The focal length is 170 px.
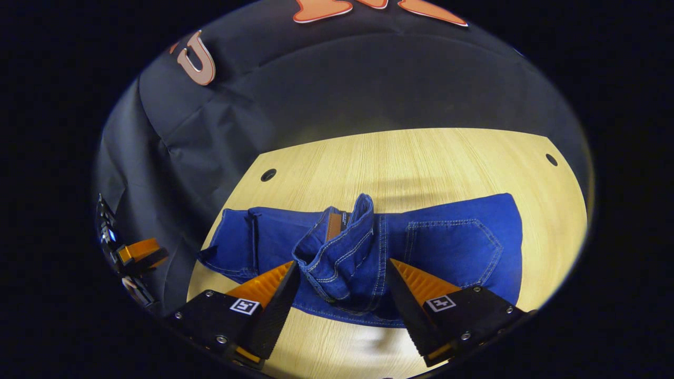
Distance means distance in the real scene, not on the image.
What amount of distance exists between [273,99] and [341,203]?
37.1cm

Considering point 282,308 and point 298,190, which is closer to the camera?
point 282,308

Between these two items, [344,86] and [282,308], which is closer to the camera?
[282,308]

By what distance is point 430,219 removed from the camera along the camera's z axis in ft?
0.62

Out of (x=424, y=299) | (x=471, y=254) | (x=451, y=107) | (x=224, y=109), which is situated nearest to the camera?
(x=424, y=299)

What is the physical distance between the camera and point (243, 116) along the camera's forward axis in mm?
433

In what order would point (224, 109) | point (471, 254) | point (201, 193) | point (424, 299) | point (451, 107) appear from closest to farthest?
point (424, 299), point (471, 254), point (451, 107), point (224, 109), point (201, 193)

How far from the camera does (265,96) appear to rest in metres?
0.36

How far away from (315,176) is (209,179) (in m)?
0.53

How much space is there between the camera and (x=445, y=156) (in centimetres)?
30.9

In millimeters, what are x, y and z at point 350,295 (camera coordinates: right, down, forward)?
(14, 135, 163)

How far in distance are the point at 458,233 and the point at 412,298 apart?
0.13m

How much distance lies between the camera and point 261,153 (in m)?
0.61

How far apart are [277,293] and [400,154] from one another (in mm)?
373

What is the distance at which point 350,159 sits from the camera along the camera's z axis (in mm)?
404

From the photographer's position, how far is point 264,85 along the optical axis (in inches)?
12.76

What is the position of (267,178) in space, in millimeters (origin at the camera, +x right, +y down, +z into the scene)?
(-215, -51, 478)

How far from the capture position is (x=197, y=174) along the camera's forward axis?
0.53 meters

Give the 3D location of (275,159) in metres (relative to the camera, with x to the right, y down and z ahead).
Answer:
(-0.216, -0.132, 0.541)

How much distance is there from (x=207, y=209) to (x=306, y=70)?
2.541ft

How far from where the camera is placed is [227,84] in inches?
12.03

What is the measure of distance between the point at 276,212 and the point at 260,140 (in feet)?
1.27

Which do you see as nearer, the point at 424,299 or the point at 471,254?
the point at 424,299
